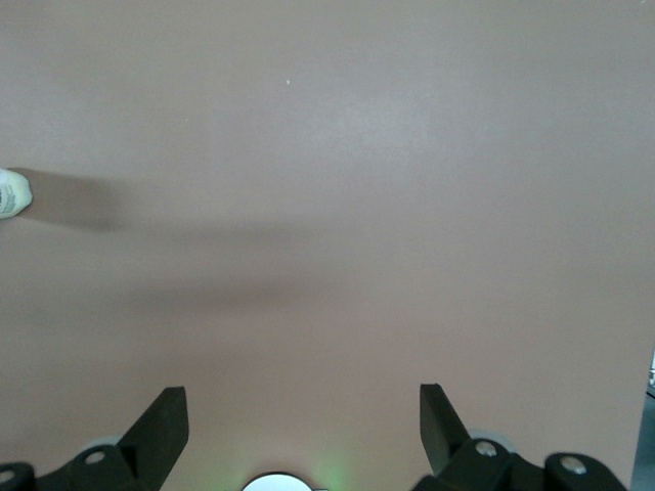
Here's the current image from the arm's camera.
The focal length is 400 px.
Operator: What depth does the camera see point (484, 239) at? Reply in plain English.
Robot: The camera is 25.3 inches from point (484, 239).
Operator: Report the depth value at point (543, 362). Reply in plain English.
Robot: The depth is 27.2 inches.
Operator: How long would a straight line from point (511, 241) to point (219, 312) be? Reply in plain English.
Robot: They're about 19.3 inches apart.
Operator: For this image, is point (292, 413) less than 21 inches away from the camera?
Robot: Nope
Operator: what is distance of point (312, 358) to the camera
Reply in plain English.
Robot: The depth is 26.3 inches.
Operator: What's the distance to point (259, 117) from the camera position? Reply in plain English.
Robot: I'd say 23.1 inches.
